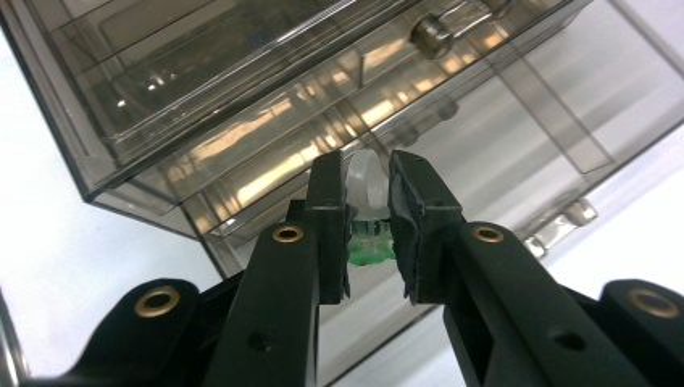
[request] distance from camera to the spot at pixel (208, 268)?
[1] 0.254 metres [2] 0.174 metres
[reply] 2
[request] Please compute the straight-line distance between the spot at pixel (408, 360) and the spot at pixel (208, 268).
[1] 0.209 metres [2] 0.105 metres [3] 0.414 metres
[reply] 2
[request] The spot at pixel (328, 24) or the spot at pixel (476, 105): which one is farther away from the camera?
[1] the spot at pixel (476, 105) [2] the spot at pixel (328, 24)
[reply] 1
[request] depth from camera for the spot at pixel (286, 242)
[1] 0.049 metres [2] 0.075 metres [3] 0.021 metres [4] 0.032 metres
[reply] 2
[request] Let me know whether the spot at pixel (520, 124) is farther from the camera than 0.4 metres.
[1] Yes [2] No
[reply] 2
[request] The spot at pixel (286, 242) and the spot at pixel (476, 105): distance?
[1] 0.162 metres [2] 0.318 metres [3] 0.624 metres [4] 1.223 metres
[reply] 1
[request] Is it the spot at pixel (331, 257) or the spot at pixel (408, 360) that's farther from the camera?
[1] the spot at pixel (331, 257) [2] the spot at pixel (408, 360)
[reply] 2
